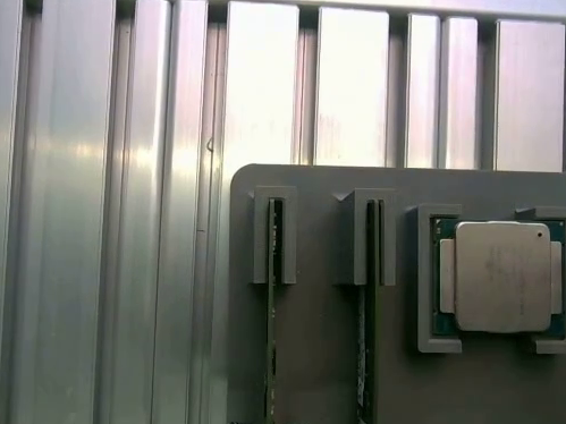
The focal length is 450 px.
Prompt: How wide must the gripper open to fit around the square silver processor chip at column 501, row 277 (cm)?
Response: 3.8

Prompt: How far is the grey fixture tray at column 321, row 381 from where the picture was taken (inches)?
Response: 7.1

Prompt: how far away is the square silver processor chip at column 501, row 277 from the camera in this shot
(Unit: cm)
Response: 17.1

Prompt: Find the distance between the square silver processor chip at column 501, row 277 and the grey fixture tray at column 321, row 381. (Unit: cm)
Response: 8.1

